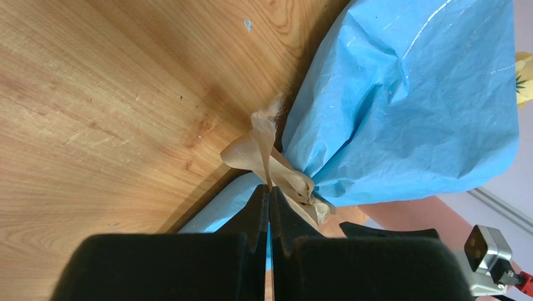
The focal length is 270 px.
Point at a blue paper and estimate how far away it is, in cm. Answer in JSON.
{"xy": [400, 132], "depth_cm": 22.6}
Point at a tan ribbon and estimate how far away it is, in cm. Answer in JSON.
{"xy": [252, 156], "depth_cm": 17.6}
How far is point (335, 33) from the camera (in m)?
0.189
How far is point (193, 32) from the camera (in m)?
0.151
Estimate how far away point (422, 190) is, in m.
0.238
